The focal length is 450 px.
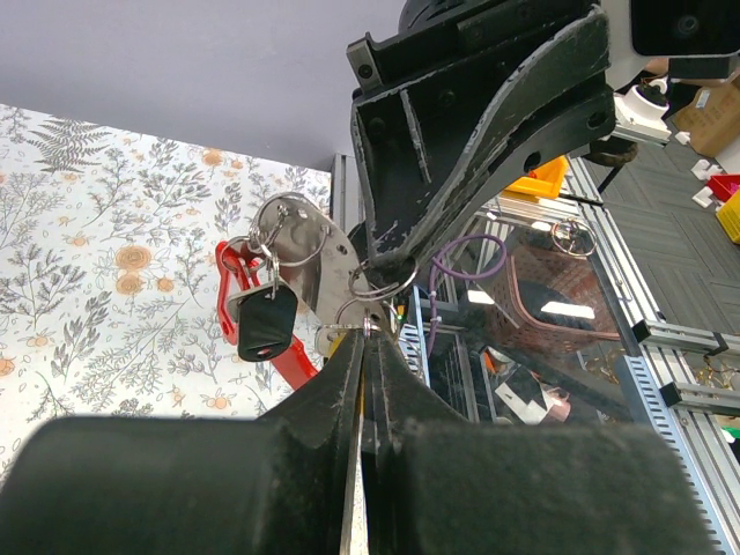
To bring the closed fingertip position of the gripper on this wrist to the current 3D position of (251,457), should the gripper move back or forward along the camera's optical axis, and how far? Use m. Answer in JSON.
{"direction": "back", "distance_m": 0.117}

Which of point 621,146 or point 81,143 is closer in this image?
point 81,143

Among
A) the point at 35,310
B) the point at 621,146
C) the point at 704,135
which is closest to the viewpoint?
the point at 35,310

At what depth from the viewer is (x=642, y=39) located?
176 mm

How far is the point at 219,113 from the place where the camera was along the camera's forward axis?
727 millimetres

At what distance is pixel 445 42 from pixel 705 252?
307.9cm

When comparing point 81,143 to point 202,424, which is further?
point 81,143

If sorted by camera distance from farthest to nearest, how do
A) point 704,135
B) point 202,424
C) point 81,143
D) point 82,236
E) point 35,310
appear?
point 704,135 > point 81,143 > point 82,236 > point 35,310 > point 202,424

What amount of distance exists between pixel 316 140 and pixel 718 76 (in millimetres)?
669

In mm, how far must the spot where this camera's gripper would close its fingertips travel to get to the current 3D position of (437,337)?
476

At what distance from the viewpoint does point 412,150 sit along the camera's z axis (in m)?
0.172

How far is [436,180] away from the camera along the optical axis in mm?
155

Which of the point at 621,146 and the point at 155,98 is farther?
the point at 621,146

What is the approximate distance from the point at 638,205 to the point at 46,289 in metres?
3.011

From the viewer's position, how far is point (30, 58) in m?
0.643

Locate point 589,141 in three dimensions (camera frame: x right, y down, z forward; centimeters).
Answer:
(9.1, -6.0, 18.7)

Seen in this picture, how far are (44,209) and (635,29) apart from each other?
64.2 cm

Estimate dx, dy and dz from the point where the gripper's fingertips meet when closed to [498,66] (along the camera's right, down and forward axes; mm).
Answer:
(52, -101, 20)

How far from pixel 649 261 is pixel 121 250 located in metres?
2.529

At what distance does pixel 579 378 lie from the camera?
0.643m

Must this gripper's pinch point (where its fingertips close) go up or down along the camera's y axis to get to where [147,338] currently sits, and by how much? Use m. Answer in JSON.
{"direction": "down", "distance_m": 0.042}

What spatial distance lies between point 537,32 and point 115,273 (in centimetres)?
52.6

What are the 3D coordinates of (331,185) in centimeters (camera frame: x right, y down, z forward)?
(-7.0, -16.4, 75.1)

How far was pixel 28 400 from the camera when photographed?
423 mm

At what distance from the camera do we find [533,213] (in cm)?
86.7

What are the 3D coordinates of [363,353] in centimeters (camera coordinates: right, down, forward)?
(-0.2, 1.8, 11.8)

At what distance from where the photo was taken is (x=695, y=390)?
665 mm
